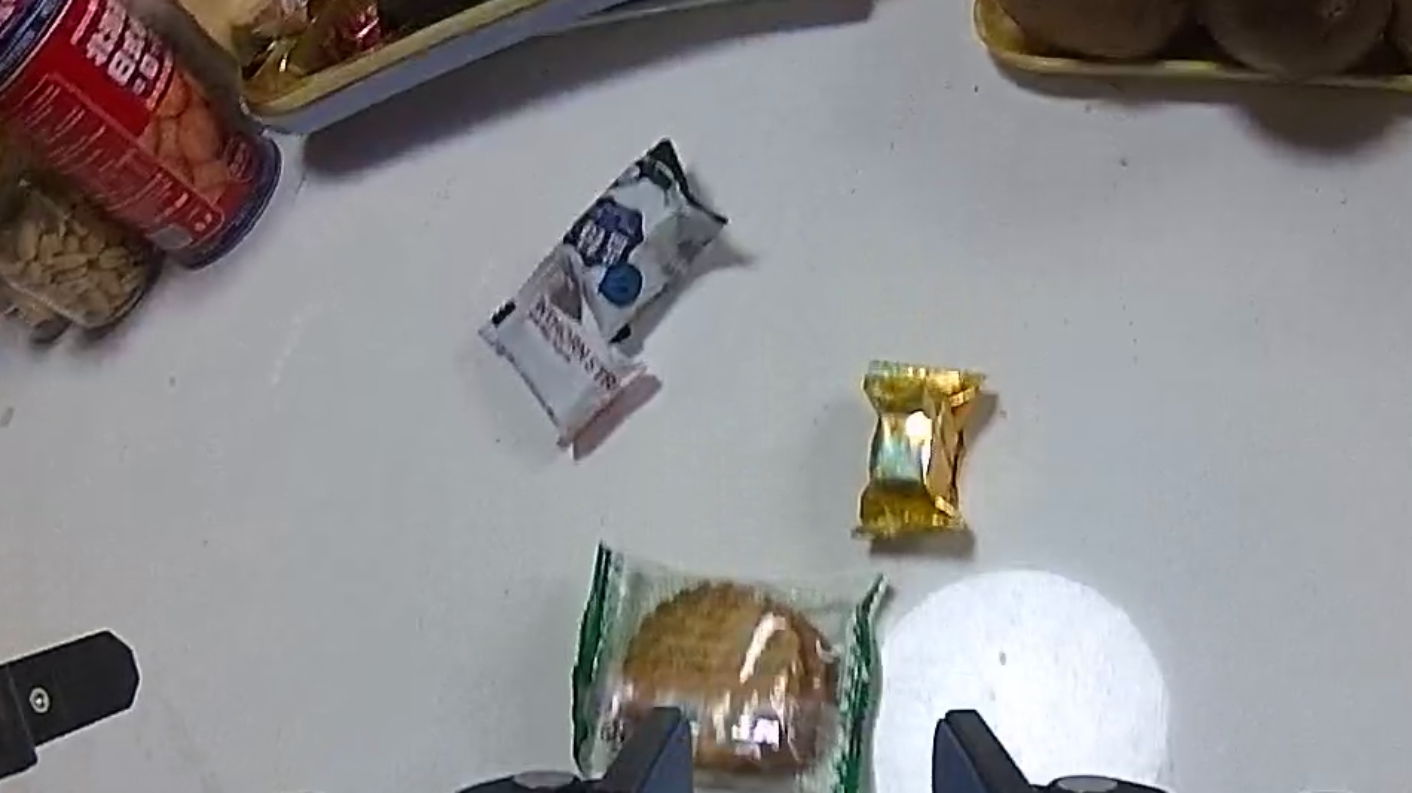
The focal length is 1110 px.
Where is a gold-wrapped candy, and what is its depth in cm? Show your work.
Location: (920, 404)
Opposite edges: (916, 534), (923, 366)
Apparent span = sqrt((923 - 916)^2 + (534 - 366)^2) = 168 px
Physical span: about 4.7 cm
Depth = focal length * physical span / apparent span = 1110 * 4.7 / 168 = 31.1 cm
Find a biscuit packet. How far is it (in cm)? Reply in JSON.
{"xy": [772, 671], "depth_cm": 27.2}
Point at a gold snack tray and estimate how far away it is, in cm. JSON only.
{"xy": [995, 28], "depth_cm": 34.1}
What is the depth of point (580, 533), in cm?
33.2
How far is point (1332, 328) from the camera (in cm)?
28.0
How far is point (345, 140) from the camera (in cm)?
45.6
